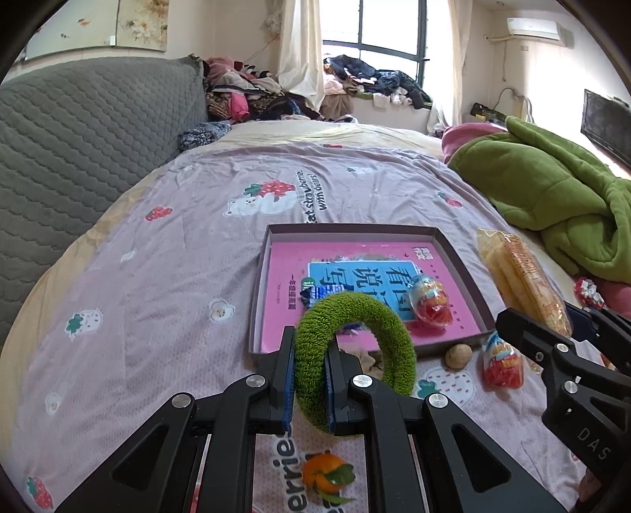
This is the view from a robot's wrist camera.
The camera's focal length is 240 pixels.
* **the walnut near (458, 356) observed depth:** 8.8 in
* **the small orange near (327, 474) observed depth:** 5.6 in
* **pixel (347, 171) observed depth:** 24.5 in
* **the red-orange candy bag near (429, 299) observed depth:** 10.1 in
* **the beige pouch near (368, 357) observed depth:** 8.4 in
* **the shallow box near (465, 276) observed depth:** 12.4 in
